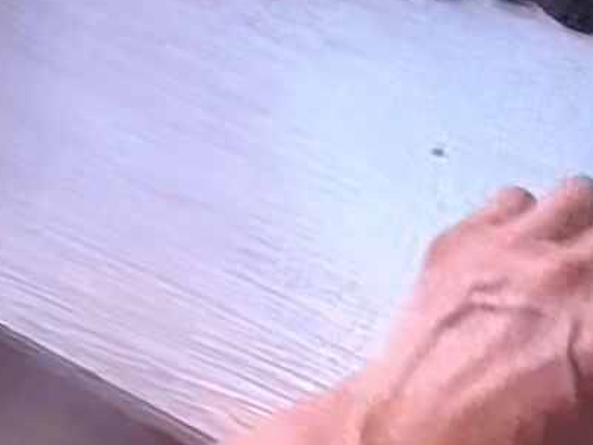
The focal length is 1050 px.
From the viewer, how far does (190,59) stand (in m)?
0.47

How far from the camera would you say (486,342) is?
32.1 cm

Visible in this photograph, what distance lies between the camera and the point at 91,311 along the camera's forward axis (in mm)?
410

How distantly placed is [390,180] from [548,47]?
93 millimetres

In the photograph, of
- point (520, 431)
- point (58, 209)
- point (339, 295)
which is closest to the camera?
point (520, 431)

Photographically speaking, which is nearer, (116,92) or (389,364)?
(389,364)

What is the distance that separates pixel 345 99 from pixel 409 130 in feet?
0.11

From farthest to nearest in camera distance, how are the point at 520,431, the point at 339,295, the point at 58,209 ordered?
1. the point at 58,209
2. the point at 339,295
3. the point at 520,431

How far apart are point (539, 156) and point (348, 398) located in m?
0.15

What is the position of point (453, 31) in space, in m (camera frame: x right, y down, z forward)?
(0.069, -0.084, 0.456)

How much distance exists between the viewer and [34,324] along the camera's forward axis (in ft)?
1.31

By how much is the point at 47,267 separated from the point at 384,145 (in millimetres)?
141

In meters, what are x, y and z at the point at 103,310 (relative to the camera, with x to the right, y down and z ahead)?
(-0.072, 0.033, 0.410)

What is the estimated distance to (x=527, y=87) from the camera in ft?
1.43

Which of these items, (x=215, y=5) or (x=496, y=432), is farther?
(x=215, y=5)

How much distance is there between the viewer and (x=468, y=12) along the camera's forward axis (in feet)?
1.50

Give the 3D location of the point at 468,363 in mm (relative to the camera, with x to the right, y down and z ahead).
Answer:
(53, 44, 321)

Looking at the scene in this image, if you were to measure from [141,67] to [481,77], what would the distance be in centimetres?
14.9

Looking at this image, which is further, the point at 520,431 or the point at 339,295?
the point at 339,295

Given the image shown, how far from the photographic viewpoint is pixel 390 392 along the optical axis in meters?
0.33

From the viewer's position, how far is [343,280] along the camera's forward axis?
405mm

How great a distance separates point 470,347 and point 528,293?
0.03 metres

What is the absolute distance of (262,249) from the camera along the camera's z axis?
1.375 ft
